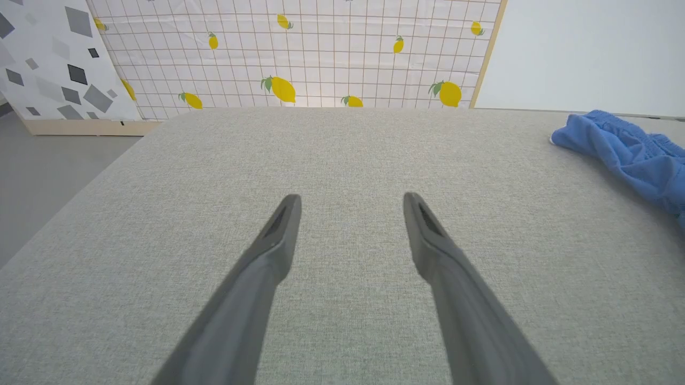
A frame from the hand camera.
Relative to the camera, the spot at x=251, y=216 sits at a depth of 232mm.
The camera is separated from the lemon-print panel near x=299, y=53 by 813mm.
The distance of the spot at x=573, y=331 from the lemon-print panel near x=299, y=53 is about 869mm.
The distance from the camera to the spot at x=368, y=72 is 846mm.
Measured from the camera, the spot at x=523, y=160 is 299mm away.
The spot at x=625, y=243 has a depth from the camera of 210mm.
